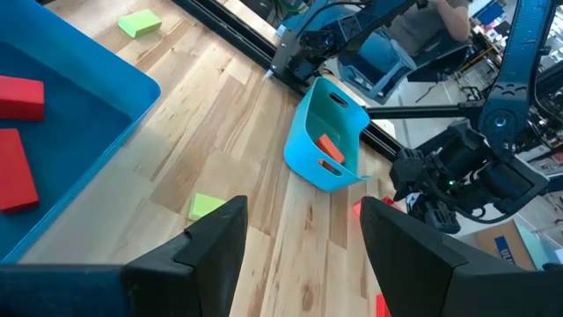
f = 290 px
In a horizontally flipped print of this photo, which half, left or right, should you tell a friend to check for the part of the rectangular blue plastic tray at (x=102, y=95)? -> Right
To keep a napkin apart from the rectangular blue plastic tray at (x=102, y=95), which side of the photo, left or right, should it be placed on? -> Right
